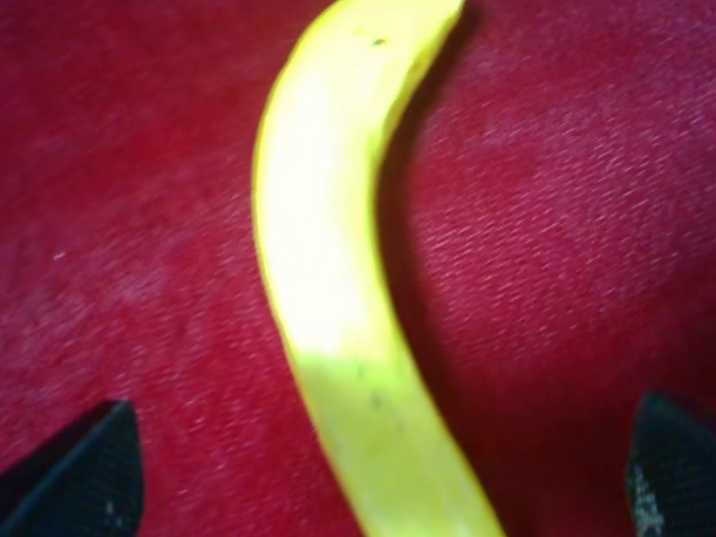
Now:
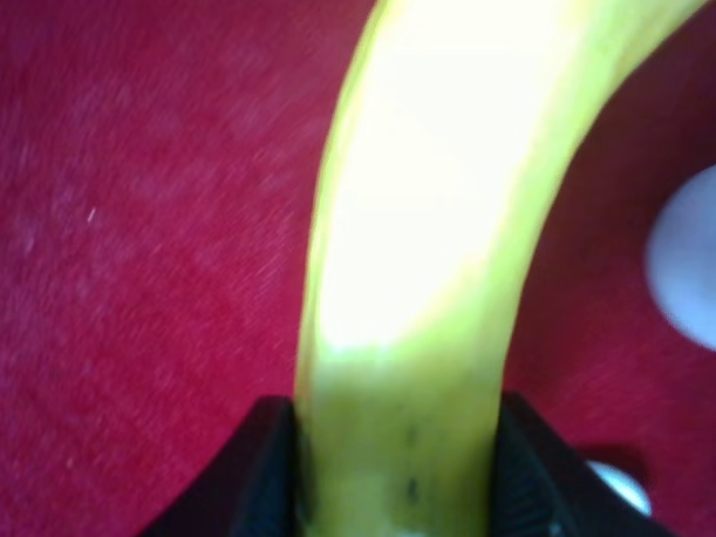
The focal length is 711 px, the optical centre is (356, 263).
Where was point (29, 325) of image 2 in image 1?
[211, 227]
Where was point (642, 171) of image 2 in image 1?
out of view
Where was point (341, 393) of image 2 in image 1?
moved
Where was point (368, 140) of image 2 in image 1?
moved
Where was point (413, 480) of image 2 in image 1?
moved
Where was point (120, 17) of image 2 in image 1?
out of view
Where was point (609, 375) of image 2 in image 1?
out of view
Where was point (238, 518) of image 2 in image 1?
on the gripper
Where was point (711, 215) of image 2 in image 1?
out of view
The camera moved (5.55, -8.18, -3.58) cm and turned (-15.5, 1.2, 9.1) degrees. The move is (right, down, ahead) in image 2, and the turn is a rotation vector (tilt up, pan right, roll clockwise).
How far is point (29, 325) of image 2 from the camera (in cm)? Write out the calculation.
Same point in image 1: (211, 227)
Lens distortion: small
Without the rotation = (211, 227) rotated by (15.5, -1.2, -9.1) degrees = (168, 53)
Shift in y = 53 - 325 = -272 px
Pixels from centre = 53 - 263 = -210 px
Depth = (focal length × move down - pixels from centre × move ahead) / shift = (711 × (-8.18) - (-210) × (-3.58)) / (-272) = (-5815.98 - 751.8) / (-272) = -6567.78 / (-272) = 24.1 cm
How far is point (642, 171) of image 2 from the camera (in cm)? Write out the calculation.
Same point in image 1: out of view, so can't triangulate
Depth ≈ 24.0 cm
